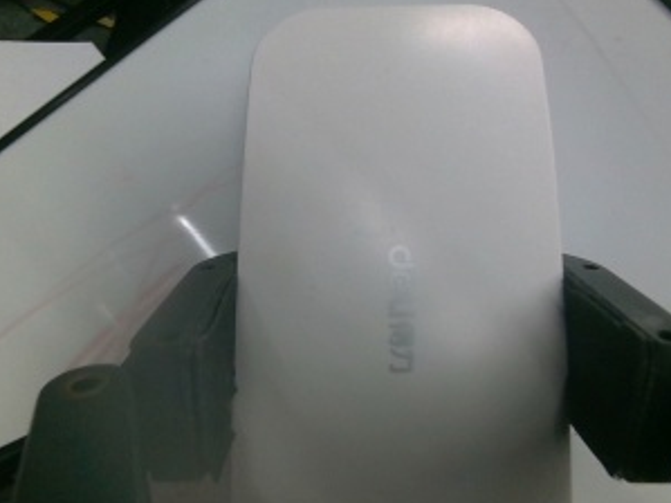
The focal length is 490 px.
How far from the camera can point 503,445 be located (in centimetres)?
8.2

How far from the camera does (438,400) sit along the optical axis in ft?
0.272

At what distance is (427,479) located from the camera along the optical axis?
82 millimetres

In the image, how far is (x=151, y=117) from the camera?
128 mm

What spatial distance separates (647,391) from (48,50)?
0.405 meters

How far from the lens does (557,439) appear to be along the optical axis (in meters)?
0.083

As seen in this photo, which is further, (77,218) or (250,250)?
(77,218)

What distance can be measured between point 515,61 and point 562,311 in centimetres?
4.9

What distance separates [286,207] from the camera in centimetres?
9.1

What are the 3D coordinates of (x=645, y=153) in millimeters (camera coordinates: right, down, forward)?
(84, -27, 130)

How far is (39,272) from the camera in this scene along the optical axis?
124mm

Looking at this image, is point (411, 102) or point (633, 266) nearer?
point (411, 102)

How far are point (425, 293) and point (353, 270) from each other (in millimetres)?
13

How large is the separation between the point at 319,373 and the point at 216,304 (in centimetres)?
2.2

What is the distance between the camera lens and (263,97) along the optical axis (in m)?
0.096

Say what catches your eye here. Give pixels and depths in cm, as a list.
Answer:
- eraser [400, 212]: 8.9 cm

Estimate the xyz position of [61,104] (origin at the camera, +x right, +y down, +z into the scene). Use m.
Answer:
(-0.071, -0.038, 0.129)

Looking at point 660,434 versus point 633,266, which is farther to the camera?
point 633,266
